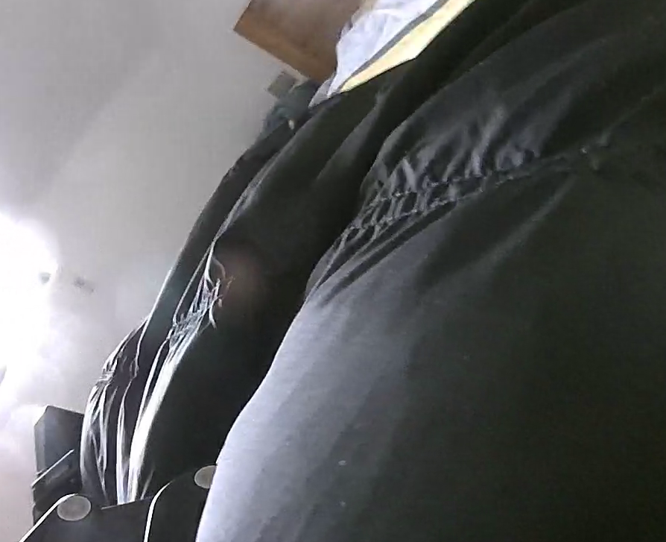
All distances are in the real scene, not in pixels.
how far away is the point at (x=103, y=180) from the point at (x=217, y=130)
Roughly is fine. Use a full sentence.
The point at (x=103, y=180) lies at a distance from the point at (x=217, y=130) of about 0.5 metres.
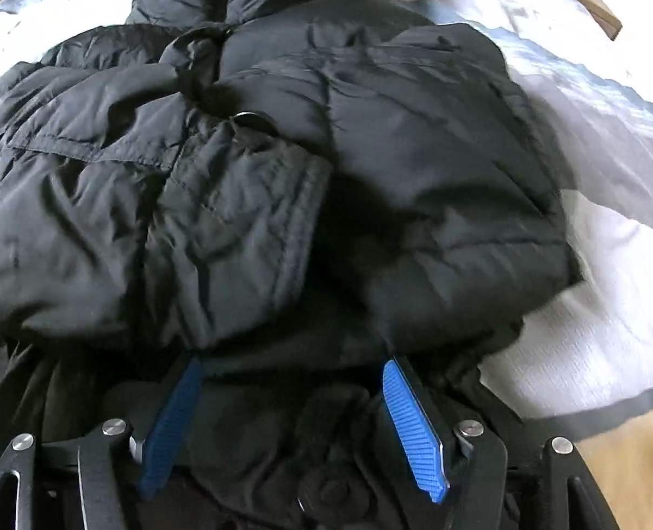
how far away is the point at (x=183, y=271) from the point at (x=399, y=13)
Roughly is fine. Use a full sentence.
The point at (x=183, y=271) lies at a distance from the point at (x=399, y=13) of about 0.3 metres.
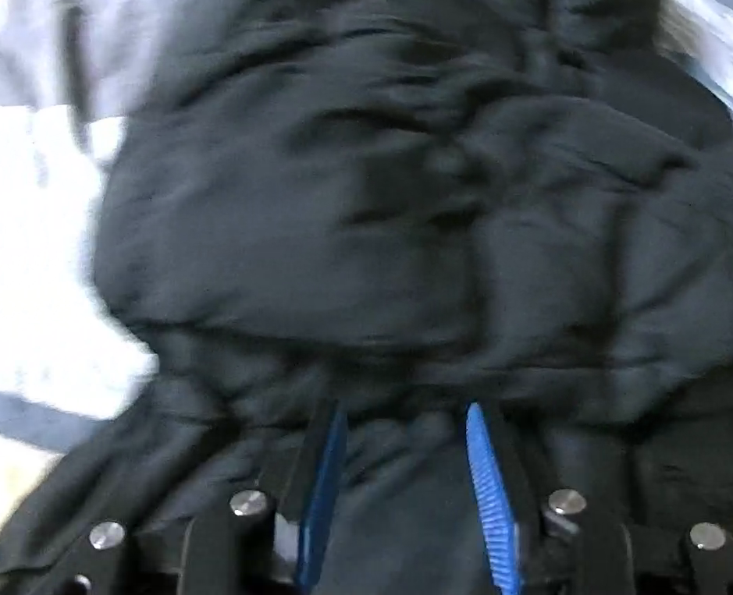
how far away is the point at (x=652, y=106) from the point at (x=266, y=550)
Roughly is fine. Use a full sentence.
The point at (x=652, y=106) lies at a distance from the point at (x=266, y=550) of about 0.4 metres.
